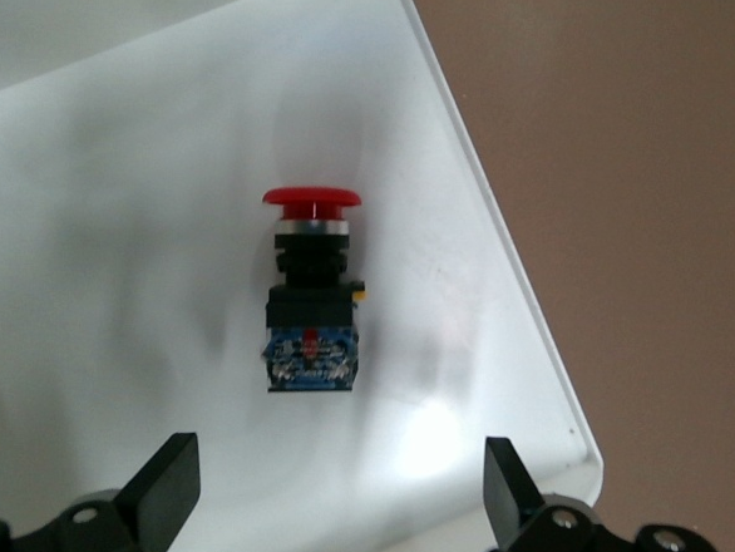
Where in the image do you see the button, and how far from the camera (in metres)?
(309, 292), 0.185 metres

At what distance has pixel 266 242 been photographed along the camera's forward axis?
0.213 metres

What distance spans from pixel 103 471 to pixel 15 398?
4.9 centimetres

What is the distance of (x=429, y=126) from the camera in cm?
21.4

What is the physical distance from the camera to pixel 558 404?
0.213m

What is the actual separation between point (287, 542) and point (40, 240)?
17.0 centimetres

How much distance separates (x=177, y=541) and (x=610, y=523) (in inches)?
11.87

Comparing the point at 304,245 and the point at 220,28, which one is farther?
the point at 220,28

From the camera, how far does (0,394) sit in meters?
0.212

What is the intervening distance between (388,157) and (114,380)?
154 millimetres

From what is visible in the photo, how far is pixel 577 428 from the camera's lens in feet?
0.700

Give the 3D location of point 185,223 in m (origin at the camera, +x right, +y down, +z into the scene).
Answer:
(-0.080, -0.023, 0.213)

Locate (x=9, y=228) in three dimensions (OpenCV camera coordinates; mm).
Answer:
(-156, -21, 213)

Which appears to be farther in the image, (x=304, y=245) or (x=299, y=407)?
(x=299, y=407)

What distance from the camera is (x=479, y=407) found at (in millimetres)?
214

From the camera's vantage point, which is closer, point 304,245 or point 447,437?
point 304,245

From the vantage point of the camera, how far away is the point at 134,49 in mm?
212

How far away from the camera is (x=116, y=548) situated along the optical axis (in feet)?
0.318
